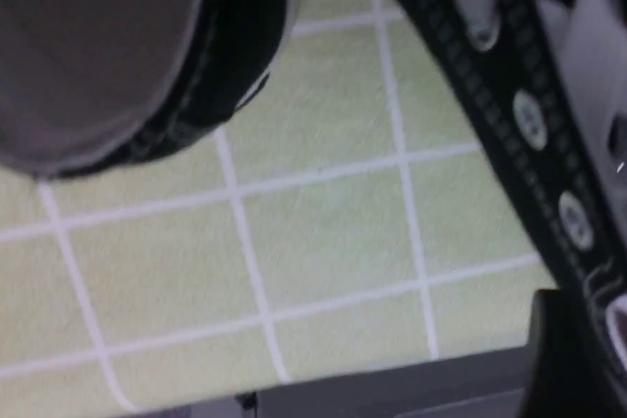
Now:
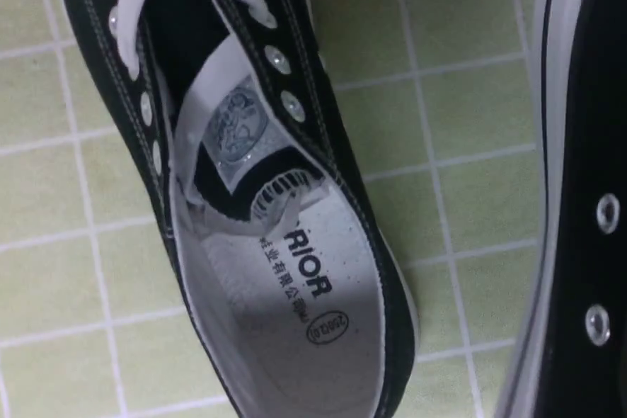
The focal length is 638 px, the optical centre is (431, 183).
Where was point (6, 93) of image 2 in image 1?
out of view
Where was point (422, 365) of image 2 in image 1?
[304, 41]
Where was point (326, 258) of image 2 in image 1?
out of view
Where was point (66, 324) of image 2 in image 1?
out of view
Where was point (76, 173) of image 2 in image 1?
out of view
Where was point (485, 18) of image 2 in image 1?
out of view
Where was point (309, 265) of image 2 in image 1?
out of view
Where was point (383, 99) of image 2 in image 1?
out of view
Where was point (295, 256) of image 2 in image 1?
out of view
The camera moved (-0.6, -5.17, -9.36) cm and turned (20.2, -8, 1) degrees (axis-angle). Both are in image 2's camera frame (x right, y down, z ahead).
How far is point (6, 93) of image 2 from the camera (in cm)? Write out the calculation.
In image 1: out of view, so can't triangulate
Estimated depth ≈ 26.9 cm
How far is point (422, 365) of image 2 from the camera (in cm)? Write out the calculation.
In image 1: (304, 41)
Lens distortion: small
Without the rotation = (304, 41) rotated by (-20.2, 8, -1) degrees = (396, 271)
Parallax in y = 271 - 365 = -94 px
Pixels from centre = 271 - 183 = 88 px
Depth = (focal length * move down - pixels from centre * move ahead) / parallax = (638 * (-5.17) - 88 * (-9.36)) / (-94) = (-3298.46 - (-823.68)) / (-94) = -2474.78 / (-94) = 26.3 cm
